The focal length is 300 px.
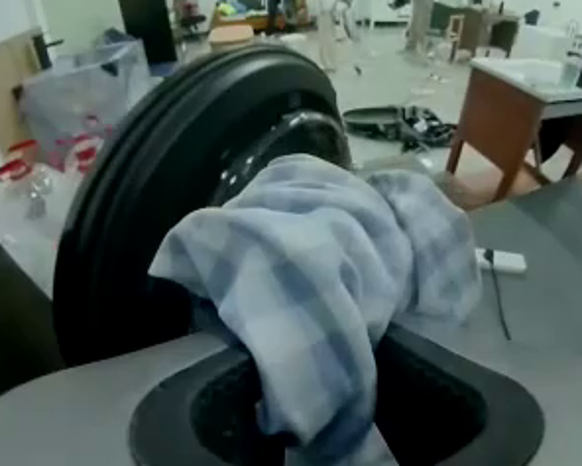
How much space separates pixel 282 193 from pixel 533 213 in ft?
4.202

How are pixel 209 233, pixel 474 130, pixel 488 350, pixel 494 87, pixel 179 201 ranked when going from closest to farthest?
pixel 488 350, pixel 209 233, pixel 179 201, pixel 494 87, pixel 474 130

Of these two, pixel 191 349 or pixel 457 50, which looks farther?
pixel 457 50

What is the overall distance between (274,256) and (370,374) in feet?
0.145

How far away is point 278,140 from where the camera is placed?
0.245 meters

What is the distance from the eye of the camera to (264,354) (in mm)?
79

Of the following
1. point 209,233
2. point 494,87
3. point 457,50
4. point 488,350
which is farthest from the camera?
point 457,50

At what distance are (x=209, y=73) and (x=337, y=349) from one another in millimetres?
198

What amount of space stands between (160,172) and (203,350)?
0.127m

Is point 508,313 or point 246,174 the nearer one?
point 246,174

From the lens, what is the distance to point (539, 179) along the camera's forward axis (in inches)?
50.59

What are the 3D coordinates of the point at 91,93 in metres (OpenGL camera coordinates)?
(-0.853, 0.539, -1.047)

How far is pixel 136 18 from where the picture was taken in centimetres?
195.2

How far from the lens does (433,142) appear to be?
177.2 cm

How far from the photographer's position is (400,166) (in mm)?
1517

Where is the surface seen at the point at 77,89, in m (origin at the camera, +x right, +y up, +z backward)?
(-0.915, 0.552, -1.028)

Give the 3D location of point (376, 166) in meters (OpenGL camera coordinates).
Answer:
(0.468, 0.359, -1.550)

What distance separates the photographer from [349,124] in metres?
1.995

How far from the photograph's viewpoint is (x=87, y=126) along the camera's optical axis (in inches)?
43.58

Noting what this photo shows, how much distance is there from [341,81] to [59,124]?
251.7 centimetres

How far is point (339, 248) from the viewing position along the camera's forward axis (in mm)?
89

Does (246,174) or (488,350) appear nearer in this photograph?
(488,350)

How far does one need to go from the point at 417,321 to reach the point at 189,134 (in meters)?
0.167
